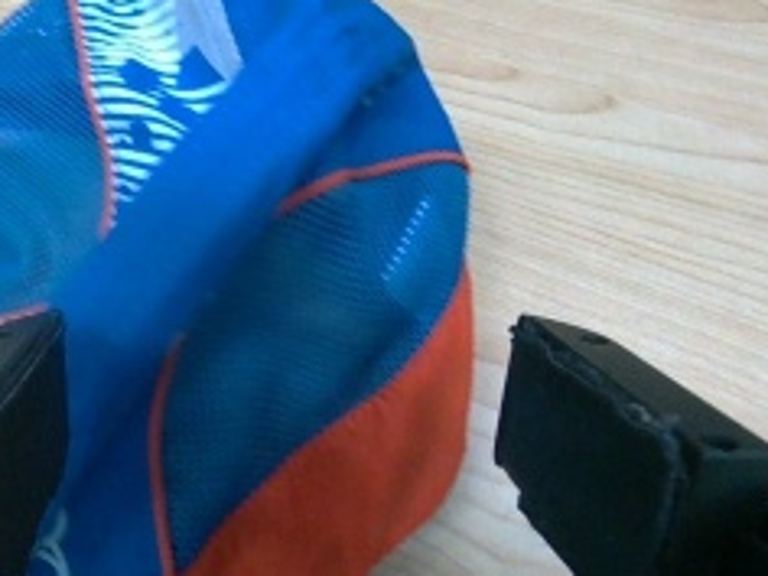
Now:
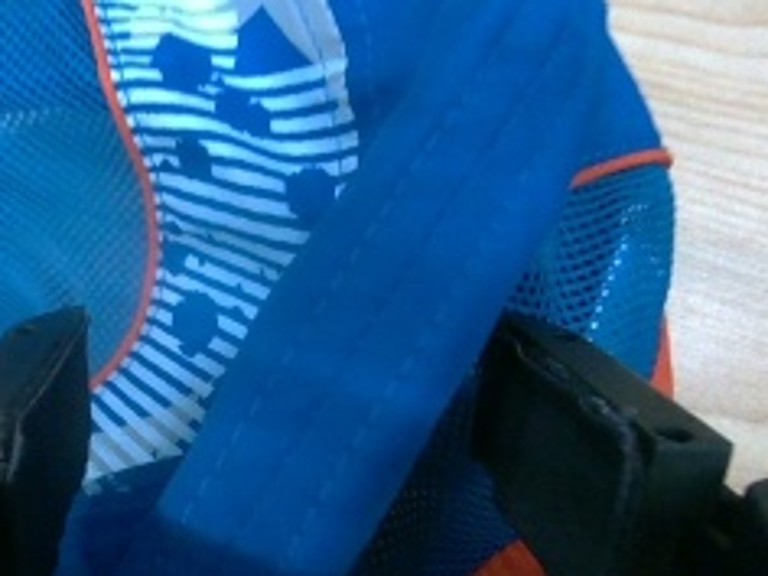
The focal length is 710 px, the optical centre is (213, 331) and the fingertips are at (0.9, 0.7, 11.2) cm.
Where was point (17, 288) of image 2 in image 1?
[9, 235]
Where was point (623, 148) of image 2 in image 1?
[424, 149]
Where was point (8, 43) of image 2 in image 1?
[21, 66]
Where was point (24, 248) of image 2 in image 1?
[17, 205]
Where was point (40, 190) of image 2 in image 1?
[34, 163]
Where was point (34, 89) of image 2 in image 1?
[37, 89]
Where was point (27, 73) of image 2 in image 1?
[34, 78]
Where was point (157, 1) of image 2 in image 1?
[128, 41]
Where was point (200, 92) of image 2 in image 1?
[149, 94]
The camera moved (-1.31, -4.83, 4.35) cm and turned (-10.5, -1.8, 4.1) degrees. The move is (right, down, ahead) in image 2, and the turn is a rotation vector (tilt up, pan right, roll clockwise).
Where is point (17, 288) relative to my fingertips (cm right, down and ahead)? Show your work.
In image 1: (9, 235)
Lens distortion: small
Corrected for the turn = (9, 235) rotated by (10.5, 1.8, -4.1) degrees = (14, 114)
Parallax in y = 114 - 288 = -174 px
Pixels from centre = 114 - 331 = -217 px
Depth = (focal length · move down - pixels from centre · move ahead) / parallax = (710 · (-4.83) - (-217) · 4.35) / (-174) = (-3429.3 - (-943.95)) / (-174) = -2485.35 / (-174) = 14.3 cm
Right of the camera = (x - centre x) · depth / focal length = (17 - 213) · 14.3 / 710 = -3.9 cm
Down from the camera = (y - centre y) · depth / focal length = (288 - 331) · 14.3 / 710 = -0.9 cm
Offset = (right, down, depth) - fingertips = (-3.9, -0.9, 14.3) - (0.9, 0.7, 11.2) = (-4.8, -1.6, 3.1) cm
Would closing now pinch that exact spot? no
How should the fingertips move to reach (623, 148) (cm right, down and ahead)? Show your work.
In image 1: (424, 149)
Lens distortion: small
Corrected for the turn = (424, 149) rotated by (10.5, 1.8, -4.1) degrees = (445, -18)
Parallax in x = 445 - 623 = -178 px
Pixels from centre = 445 - 213 = 232 px
Depth = (focal length · move right - pixels from centre · move ahead) / parallax = (710 · (-1.31) - 232 · 4.35) / (-178) = (-930.1 - 1009.2) / (-178) = -1939.3 / (-178) = 10.9 cm
Right of the camera = (x - centre x) · depth / focal length = (623 - 213) · 10.9 / 710 = 6.3 cm
Down from the camera = (y - centre y) · depth / focal length = (148 - 331) · 10.9 / 710 = -2.8 cm
Offset = (right, down, depth) - fingertips = (6.3, -2.8, 10.9) - (0.9, 0.7, 11.2) = (5.4, -3.5, -0.3) cm
Would closing now pinch that exact spot? no
